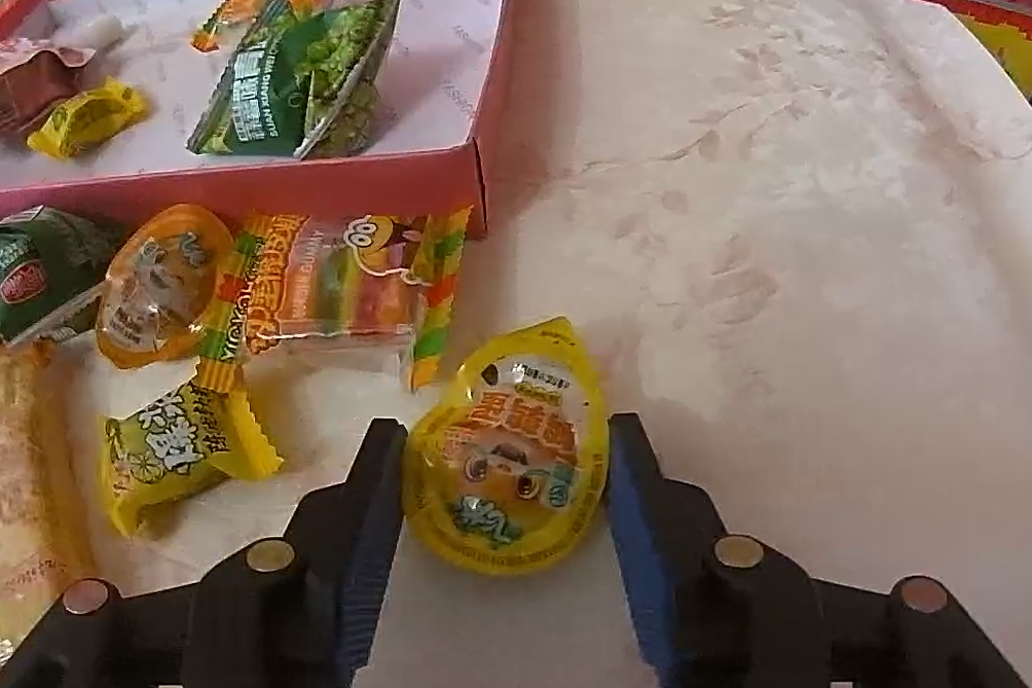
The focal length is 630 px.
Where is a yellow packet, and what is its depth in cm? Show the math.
Position in the image: (509, 461)
Endpoints: (472, 353), (539, 569)
Span in pixels = √((539 - 472)² + (569 - 353)²) = 226 px
Actual span ≈ 4.3 cm
Depth = focal length × actual span / span in pixels = 630 × 4.3 / 226 = 12.0 cm
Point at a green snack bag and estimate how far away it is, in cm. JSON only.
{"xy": [24, 270], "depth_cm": 12.5}
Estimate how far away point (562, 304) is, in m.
0.15
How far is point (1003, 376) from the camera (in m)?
0.12
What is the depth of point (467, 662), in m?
0.10
